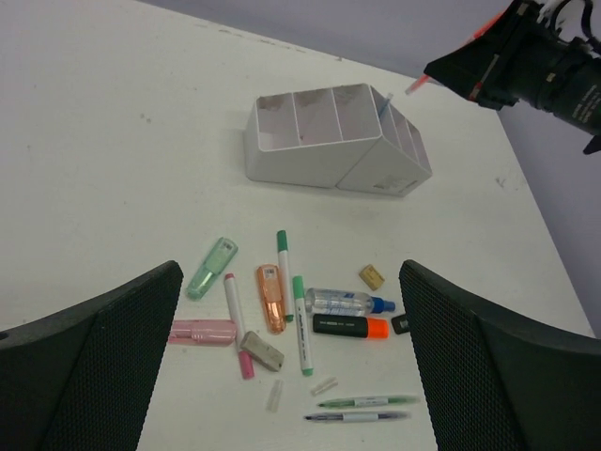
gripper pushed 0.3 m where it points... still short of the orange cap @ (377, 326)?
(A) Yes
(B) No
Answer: B
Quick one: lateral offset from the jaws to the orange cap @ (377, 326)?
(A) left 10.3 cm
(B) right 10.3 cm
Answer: B
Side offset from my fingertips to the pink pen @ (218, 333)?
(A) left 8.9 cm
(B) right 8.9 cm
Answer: A
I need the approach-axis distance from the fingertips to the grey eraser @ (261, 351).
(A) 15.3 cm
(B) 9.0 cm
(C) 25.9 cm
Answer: B
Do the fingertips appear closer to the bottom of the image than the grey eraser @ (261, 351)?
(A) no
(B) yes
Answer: A
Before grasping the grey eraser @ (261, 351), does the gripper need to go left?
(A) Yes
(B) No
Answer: A
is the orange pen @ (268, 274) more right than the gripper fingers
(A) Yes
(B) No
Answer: B
